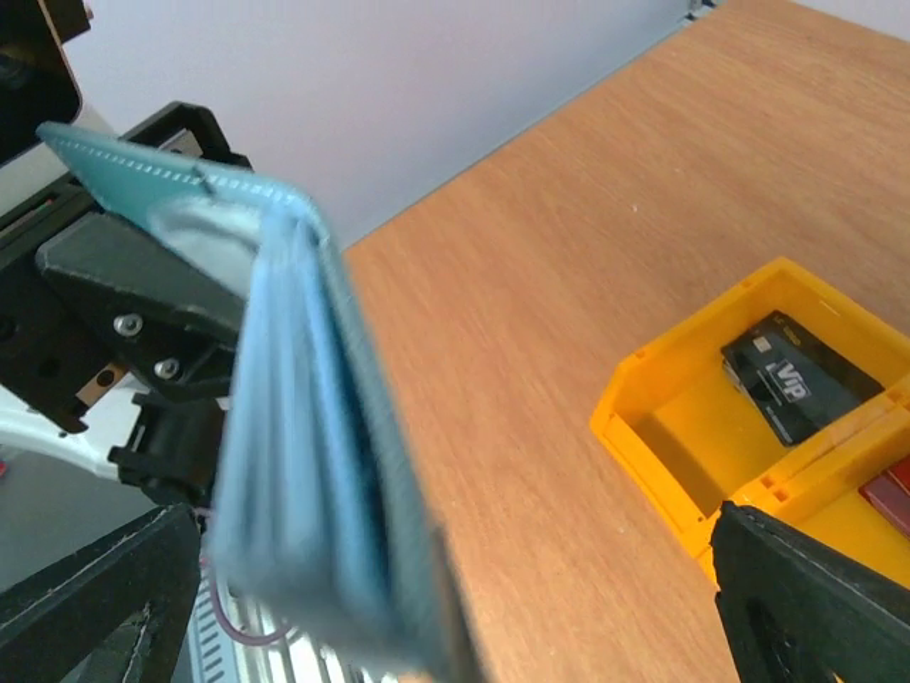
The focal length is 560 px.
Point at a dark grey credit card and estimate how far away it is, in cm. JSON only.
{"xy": [798, 380], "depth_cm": 38.1}
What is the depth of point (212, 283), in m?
0.138
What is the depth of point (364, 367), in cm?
7.5
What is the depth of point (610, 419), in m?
0.410
